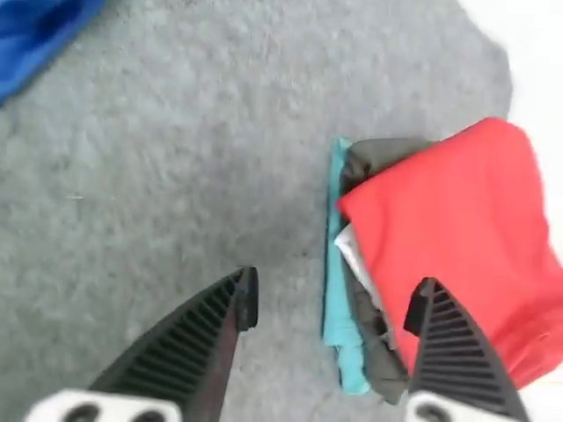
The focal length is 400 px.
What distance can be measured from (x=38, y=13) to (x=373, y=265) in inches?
8.55

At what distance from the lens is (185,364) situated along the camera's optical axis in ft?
0.290

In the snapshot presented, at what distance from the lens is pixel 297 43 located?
29.5 cm

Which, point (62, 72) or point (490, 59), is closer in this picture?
point (62, 72)

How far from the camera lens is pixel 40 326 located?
0.579 feet

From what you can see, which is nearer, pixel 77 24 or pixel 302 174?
pixel 77 24

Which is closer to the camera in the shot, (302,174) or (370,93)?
(302,174)

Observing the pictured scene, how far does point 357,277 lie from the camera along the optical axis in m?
0.270

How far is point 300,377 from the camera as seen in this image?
259mm

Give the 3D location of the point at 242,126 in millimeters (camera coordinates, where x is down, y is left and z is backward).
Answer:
(-55, 30, -255)

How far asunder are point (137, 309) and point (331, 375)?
0.144 meters

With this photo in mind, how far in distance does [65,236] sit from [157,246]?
1.70 inches

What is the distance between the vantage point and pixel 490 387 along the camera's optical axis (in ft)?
0.265

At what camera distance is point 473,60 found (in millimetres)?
471

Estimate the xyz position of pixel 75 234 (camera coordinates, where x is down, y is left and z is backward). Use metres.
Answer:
(0.011, 0.102, -0.189)

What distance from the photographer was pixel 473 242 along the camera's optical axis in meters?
0.251

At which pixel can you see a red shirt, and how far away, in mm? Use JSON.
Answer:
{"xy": [449, 238], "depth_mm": 245}

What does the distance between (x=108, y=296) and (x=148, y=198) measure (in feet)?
0.175
